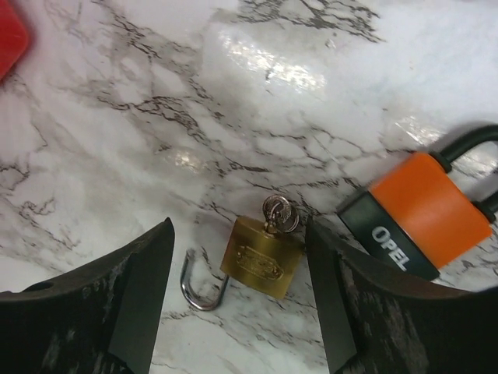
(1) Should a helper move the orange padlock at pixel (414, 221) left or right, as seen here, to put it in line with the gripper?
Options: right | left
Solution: left
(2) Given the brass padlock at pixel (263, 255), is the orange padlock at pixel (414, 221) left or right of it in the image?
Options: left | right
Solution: right
